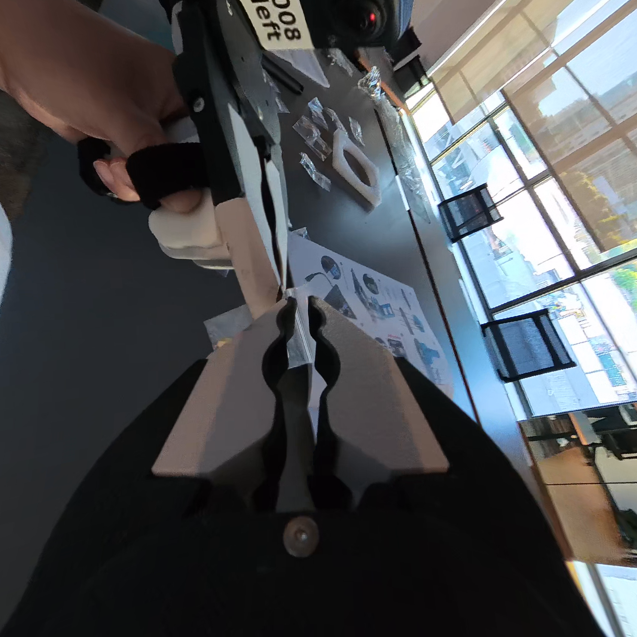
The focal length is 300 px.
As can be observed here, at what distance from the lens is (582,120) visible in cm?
329.2

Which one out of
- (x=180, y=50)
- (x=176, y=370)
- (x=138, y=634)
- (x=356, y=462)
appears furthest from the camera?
(x=176, y=370)

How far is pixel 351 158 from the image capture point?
23.49 inches

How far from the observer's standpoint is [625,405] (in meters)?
2.627

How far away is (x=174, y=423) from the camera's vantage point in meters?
0.072

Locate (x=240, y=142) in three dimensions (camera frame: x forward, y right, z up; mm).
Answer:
(135, -35, 78)

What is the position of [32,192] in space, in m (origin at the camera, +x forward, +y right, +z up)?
(0.188, -0.183, 0.080)

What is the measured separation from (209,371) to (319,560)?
5.8cm

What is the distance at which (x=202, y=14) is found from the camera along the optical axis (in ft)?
0.416

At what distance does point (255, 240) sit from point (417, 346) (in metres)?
0.351

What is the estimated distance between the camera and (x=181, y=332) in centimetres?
21.8

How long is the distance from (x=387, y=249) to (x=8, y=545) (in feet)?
1.759

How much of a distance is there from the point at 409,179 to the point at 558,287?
313.8 cm

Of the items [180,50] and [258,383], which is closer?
[258,383]

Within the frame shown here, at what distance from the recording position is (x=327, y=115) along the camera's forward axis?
0.598 metres

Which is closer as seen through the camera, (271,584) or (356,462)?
(271,584)

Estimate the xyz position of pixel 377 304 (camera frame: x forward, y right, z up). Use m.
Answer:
(0.426, 0.081, 0.018)

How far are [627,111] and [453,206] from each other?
1.920m

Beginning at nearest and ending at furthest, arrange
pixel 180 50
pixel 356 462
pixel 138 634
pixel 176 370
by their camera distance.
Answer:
1. pixel 138 634
2. pixel 356 462
3. pixel 180 50
4. pixel 176 370

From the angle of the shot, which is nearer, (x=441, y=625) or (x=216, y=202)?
(x=441, y=625)

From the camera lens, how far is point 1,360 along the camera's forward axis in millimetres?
146

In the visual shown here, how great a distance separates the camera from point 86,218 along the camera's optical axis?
20.4 cm

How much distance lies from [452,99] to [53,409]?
18.757ft
